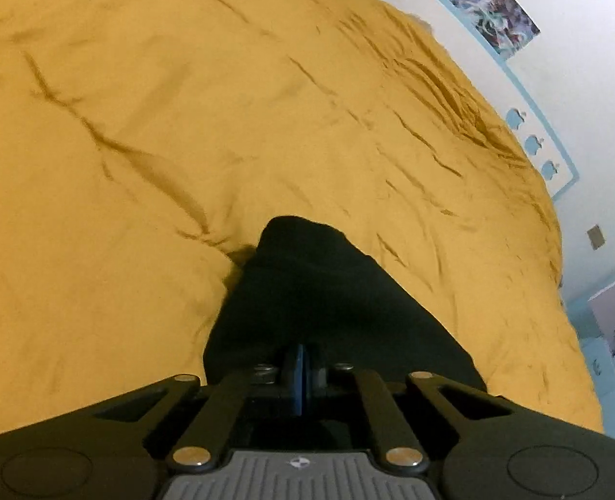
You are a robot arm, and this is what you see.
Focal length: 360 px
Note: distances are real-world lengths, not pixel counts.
How far does the spot at (219,89) sit from the spot at (562,194)? A rough figure will do.
182 cm
Give me the direct distance from the spot at (532,101) to the spot at (333,37). A rough figure will do.
113 cm
Ranking the spot at (219,89) and the spot at (333,37) by distance from the camera, which comes out farther?
the spot at (333,37)
